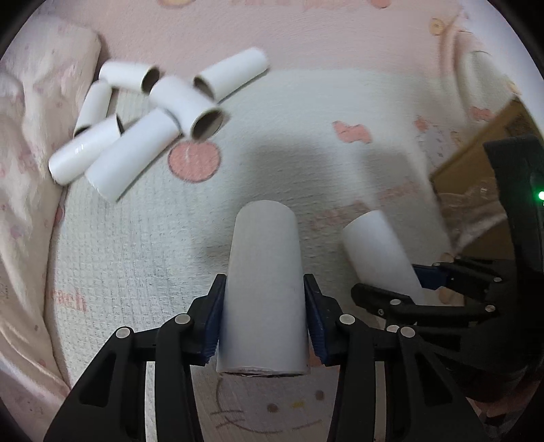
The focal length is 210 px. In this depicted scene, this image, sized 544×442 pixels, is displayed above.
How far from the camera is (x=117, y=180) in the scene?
0.510 ft

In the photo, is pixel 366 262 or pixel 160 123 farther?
pixel 160 123

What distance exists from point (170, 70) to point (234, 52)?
0.322 feet

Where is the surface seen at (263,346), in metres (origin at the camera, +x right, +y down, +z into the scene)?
(-0.002, 0.050, 0.077)

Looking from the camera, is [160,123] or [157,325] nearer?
[157,325]

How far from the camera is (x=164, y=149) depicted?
7.37 inches

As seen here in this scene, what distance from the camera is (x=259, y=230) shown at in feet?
0.395

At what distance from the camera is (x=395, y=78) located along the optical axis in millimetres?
274

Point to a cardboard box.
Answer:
[483, 163]

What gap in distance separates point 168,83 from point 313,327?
254mm

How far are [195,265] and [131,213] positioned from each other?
0.082 metres

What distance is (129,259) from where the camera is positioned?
150 mm

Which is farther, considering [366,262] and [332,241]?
[332,241]

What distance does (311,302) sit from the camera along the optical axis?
9.4 centimetres

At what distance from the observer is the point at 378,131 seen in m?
0.232

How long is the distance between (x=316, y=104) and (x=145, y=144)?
0.208m

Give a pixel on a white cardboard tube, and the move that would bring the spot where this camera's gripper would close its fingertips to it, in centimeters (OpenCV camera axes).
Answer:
(264, 286), offset (-0.2, -0.6, -3.4)

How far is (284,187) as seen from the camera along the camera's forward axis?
0.188m

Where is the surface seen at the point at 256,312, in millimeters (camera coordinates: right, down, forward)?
(-5, 39, 88)

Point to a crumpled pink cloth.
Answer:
(31, 112)
